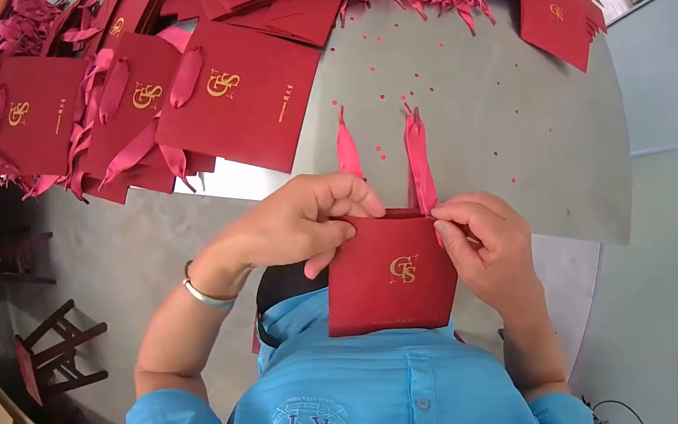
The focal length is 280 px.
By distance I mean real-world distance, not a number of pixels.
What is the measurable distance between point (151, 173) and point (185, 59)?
122 mm

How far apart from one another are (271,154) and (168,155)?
0.105 meters

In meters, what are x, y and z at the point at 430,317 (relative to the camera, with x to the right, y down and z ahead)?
(0.103, 0.118, 0.290)

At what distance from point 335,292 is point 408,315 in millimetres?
84

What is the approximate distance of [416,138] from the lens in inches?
11.08

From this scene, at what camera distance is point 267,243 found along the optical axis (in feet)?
0.679

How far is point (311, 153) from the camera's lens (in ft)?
0.937

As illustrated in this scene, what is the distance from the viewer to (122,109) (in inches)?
8.07

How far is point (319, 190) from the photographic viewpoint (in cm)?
22.0

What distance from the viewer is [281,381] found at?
0.211 meters

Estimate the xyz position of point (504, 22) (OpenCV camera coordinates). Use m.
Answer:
(0.255, -0.292, 0.305)

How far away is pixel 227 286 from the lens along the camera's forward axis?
22.9cm

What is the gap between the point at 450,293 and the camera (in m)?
0.287

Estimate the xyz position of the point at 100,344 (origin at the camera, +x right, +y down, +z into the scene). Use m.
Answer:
(-1.310, 0.719, 1.001)

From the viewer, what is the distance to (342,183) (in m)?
0.229

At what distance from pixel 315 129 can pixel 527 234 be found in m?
0.227
